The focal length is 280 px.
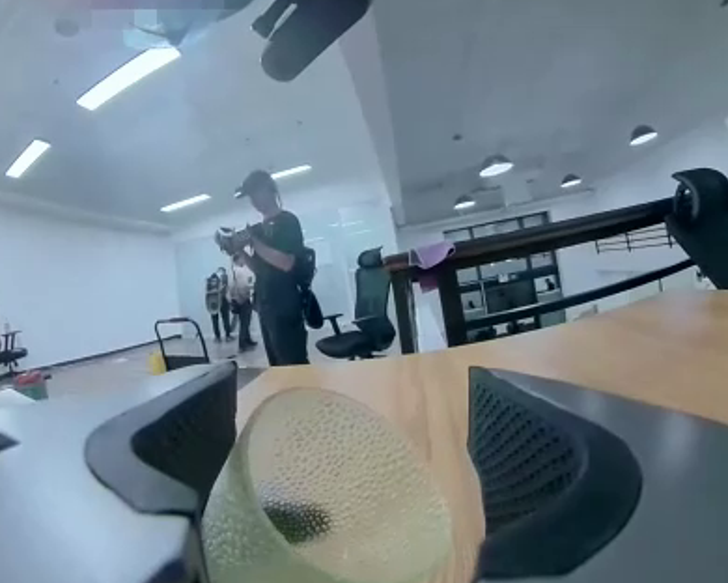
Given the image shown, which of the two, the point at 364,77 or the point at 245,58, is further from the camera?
the point at 245,58

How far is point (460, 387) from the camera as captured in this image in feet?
1.576

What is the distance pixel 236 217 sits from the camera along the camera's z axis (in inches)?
243.36

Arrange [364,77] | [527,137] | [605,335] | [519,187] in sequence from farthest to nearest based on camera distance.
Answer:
[519,187] → [527,137] → [364,77] → [605,335]

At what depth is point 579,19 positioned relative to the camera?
1893mm

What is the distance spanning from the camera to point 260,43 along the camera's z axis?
217.1cm

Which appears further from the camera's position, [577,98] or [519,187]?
[519,187]

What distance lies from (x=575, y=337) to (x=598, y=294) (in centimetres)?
37.1

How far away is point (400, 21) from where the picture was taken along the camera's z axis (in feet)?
6.769

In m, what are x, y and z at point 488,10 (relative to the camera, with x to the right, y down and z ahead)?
(1.392, -2.903, 1.932)

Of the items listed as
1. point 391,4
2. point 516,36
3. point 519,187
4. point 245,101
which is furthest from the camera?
point 519,187

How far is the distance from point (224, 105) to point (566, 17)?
180.36 inches

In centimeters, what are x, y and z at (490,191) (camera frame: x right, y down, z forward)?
(314.0, -236.4, 628.5)

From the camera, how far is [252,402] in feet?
1.793

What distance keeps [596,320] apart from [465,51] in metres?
3.632

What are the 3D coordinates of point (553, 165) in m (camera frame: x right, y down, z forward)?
(4.743, -2.911, 5.726)

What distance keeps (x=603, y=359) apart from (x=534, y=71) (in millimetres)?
4588

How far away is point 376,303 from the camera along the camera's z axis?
2317 mm

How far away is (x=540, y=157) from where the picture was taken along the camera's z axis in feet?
18.112

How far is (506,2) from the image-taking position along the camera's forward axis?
181.0 centimetres

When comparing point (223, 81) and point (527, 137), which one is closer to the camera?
point (223, 81)

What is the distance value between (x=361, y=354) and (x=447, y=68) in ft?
11.726

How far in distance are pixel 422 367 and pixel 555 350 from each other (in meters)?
0.278
